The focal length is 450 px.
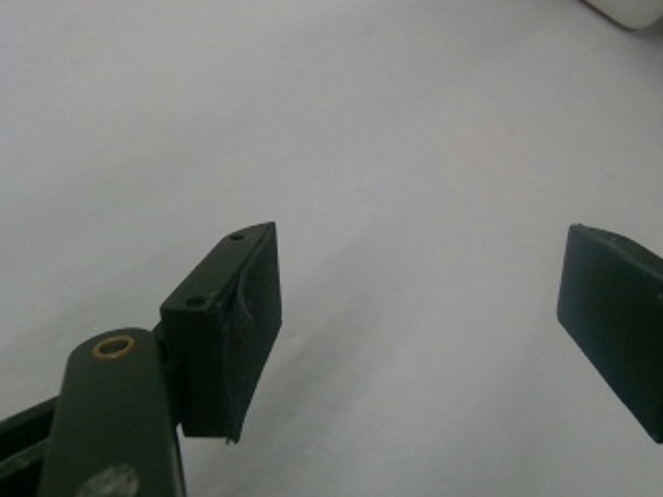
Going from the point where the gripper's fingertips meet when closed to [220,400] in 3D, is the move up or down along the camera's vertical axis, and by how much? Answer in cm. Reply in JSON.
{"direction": "down", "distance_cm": 2.2}

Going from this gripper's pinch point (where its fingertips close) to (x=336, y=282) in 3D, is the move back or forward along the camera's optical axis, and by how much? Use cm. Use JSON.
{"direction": "forward", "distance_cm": 5.4}

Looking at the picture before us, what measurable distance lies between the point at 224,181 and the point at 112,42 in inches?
3.37

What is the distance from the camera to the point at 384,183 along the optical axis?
0.625 feet

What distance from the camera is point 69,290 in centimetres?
14.7

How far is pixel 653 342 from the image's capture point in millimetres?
72

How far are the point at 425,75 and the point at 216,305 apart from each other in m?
0.200

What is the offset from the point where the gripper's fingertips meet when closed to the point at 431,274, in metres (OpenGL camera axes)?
(0.018, -0.008, -0.062)

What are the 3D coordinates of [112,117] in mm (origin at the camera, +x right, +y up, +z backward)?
(-84, 51, -182)

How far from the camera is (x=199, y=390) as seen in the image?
0.074 meters

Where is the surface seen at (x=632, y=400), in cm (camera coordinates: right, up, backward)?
(5.5, -2.8, -7.7)

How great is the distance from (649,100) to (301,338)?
26.7 cm

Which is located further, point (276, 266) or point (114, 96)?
point (114, 96)

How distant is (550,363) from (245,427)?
111 mm

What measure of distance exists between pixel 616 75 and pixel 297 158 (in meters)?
0.222

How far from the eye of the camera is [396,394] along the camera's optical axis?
0.484 ft

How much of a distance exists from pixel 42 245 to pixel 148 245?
31 millimetres

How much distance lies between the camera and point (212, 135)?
0.612ft

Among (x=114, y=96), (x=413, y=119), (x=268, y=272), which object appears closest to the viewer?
(x=268, y=272)

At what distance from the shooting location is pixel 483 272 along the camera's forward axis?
17.7cm

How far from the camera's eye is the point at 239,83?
203 mm

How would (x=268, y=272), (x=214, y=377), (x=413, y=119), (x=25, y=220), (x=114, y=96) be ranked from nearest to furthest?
(x=214, y=377) → (x=268, y=272) → (x=25, y=220) → (x=114, y=96) → (x=413, y=119)

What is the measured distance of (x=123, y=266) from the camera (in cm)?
15.4

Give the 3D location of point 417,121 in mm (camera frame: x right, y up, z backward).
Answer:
(42, 61, -213)

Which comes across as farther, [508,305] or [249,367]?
[508,305]

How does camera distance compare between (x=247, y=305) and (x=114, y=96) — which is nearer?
(x=247, y=305)

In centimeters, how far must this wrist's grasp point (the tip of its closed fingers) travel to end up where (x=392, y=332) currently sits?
5.6
